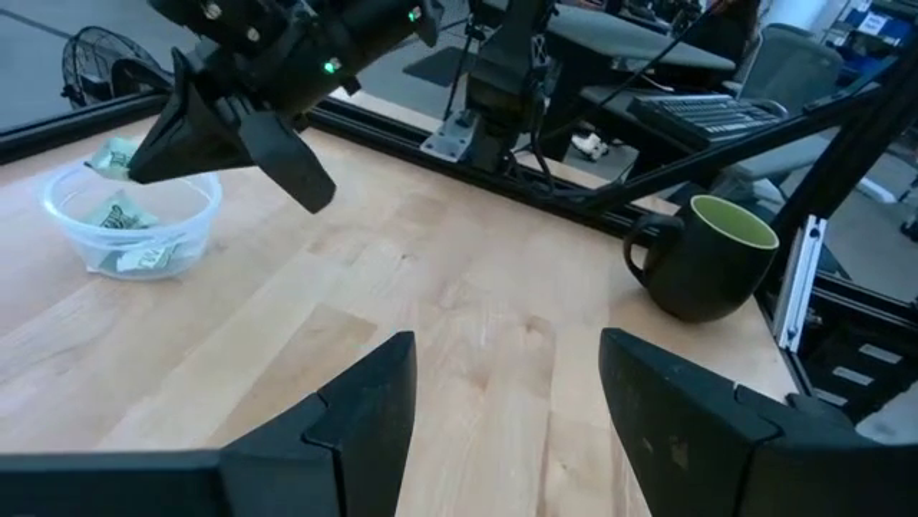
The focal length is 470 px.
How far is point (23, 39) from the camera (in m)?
2.299
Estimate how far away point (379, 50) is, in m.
0.278
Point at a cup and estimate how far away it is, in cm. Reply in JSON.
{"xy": [712, 252], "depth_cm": 41.1}
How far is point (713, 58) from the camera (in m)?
1.107
